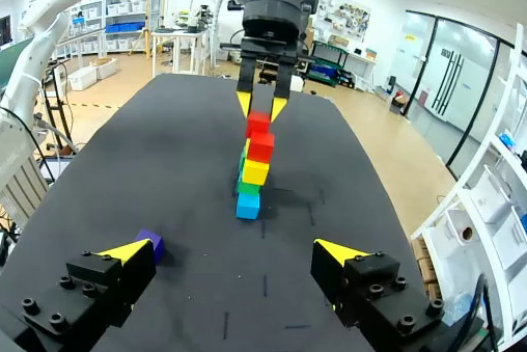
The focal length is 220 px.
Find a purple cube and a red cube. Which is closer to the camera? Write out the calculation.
Purple cube: pixel (159, 240), depth ≈ 24.0 cm
Red cube: pixel (260, 150), depth ≈ 27.7 cm
Depths: 24.0 < 27.7
Closer to the camera: purple cube
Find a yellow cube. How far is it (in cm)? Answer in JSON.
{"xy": [256, 170], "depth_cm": 28.8}
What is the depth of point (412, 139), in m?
2.66
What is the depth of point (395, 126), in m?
2.88
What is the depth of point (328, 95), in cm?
322.8
